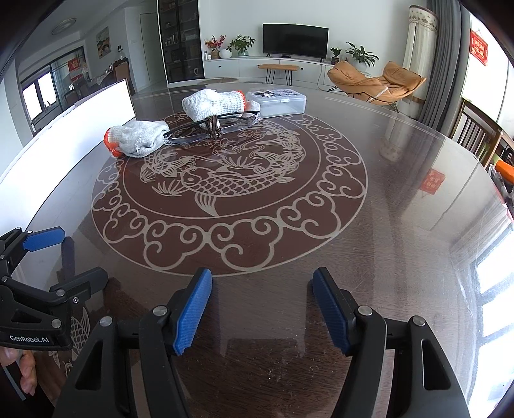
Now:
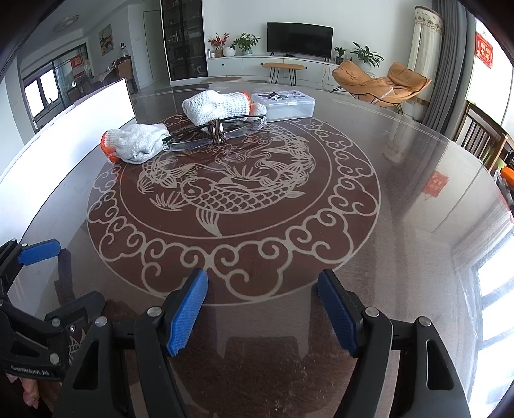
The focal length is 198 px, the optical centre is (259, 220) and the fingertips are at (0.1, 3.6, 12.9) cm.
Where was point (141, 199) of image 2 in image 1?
[144, 187]
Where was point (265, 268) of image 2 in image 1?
[258, 242]
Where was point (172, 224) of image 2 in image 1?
[172, 208]
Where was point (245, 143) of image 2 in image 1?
[240, 137]
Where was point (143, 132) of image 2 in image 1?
[145, 128]
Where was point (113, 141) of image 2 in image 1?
[116, 137]
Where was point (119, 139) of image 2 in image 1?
[122, 134]
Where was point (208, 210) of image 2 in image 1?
[206, 195]
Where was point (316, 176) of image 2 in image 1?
[306, 164]
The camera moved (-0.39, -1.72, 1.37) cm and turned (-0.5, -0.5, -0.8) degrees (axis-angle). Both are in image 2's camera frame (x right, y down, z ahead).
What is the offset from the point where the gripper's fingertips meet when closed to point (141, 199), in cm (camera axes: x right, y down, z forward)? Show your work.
Match in image 1: (144, 187)
Lens distortion: too large to triangulate
Depth by eye ~ 17.3 cm
Right of the camera ~ -11.9 cm
Down from the camera ~ -2.2 cm
Offset = (right, down, depth) - fingertips = (-11.9, -2.2, 17.3) - (0.1, 3.6, 12.9) = (-12.0, -5.8, 4.4) cm
Would closing now pinch that exact spot? no
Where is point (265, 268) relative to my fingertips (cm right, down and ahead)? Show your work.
Match in image 1: (258, 242)
Lens distortion: small
With the camera's turn undone = (258, 242) rotated by (0.5, 0.5, 0.8) degrees = (259, 240)
Shift in y = 240 - 268 = -28 px
Pixels from centre = 240 - 220 = 20 px
Depth = (focal length * move down - pixels from centre * move ahead) / shift = (198 * (-1.72) - 20 * 1.37) / (-28) = (-340.56 - 27.4) / (-28) = -367.96 / (-28) = 13.1 cm
Right of the camera = (x - centre x) * depth / focal length = (265 - 259) * 13.1 / 198 = 0.4 cm
Down from the camera = (y - centre y) * depth / focal length = (268 - 220) * 13.1 / 198 = 3.2 cm
Offset = (right, down, depth) - fingertips = (0.4, 3.2, 13.1) - (0.1, 3.6, 12.9) = (0.3, -0.4, 0.2) cm
Would closing now pinch that exact spot? yes
